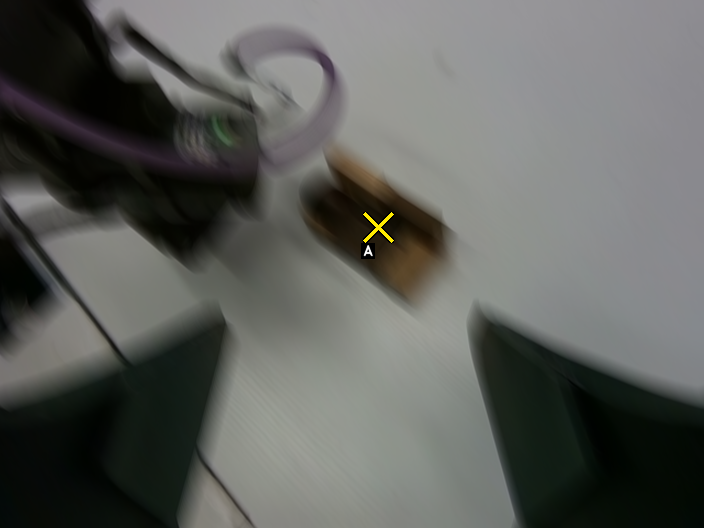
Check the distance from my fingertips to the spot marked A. The spot marked A is 0.235 meters away.
